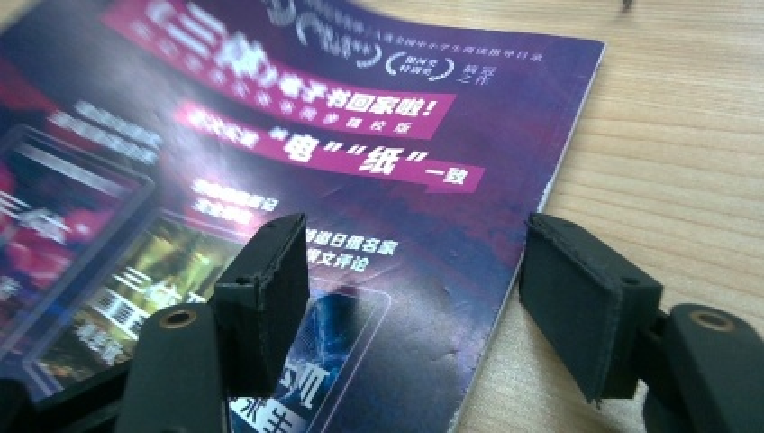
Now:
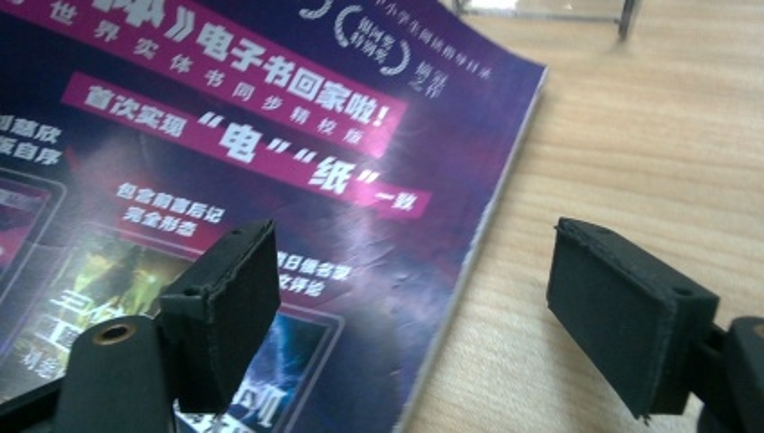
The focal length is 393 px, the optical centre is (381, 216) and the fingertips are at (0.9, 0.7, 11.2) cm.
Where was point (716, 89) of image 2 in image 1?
[725, 56]
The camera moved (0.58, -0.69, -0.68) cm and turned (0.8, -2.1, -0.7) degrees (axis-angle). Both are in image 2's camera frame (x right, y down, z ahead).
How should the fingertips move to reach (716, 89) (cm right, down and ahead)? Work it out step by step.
Same point in image 1: (725, 56)
Lens distortion: small
Corrected for the turn = (725, 56) rotated by (-0.8, 2.1, 0.7) degrees = (751, 61)
Shift in x = 751 - 716 = 35 px
Pixels from centre = 751 - 381 = 370 px
Depth = (focal length * move right - pixels from centre * move ahead) / shift = (393 * 0.58 - 370 * (-0.68)) / 35 = (227.94 - (-251.6)) / 35 = 479.54 / 35 = 13.7 cm
Right of the camera = (x - centre x) * depth / focal length = (716 - 381) * 13.7 / 393 = 11.7 cm
Down from the camera = (y - centre y) * depth / focal length = (89 - 216) * 13.7 / 393 = -4.4 cm
From the fingertips = (right, down, depth) - fingertips = (11.7, -4.4, 13.7) - (0.9, 0.7, 11.2) = (10.8, -5.1, 2.5) cm
Is that point where the fingertips would close? no
